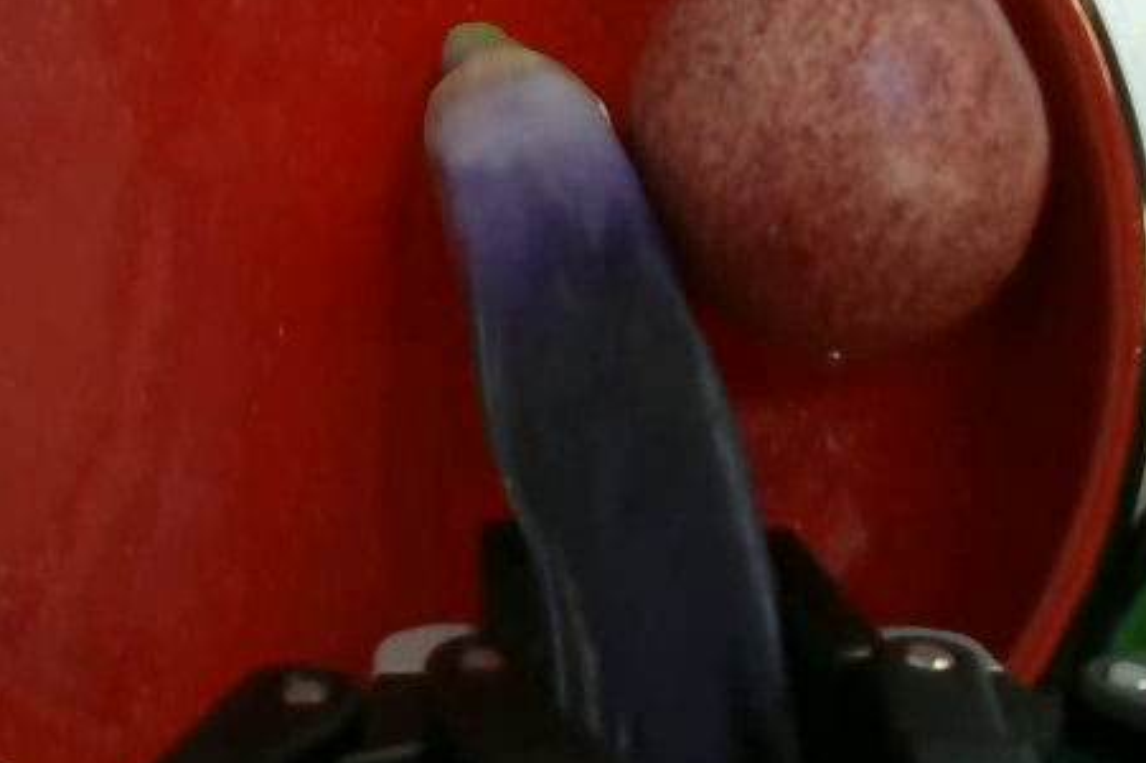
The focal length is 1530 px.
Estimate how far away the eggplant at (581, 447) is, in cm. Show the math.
Real span ≈ 2.8 cm
Opposite edges: (498, 469), (729, 410)
Apparent span = √((729 - 498)² + (469 - 410)²) = 238 px
Depth = focal length × real span / apparent span = 1530 × 2.8 / 238 = 18.0 cm
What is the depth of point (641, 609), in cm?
16.6
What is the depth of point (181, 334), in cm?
25.8
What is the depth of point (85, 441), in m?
0.253
